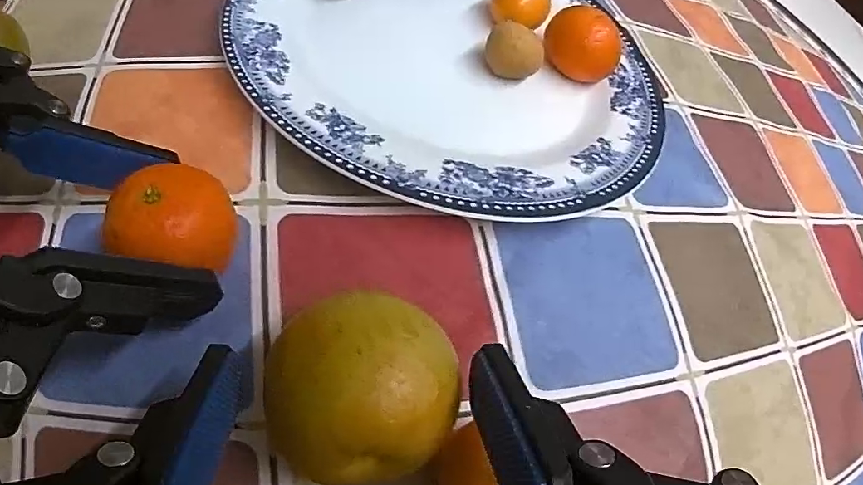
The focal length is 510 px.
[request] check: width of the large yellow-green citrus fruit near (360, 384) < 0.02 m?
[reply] no
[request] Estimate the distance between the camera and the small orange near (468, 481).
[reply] approx. 0.112 m
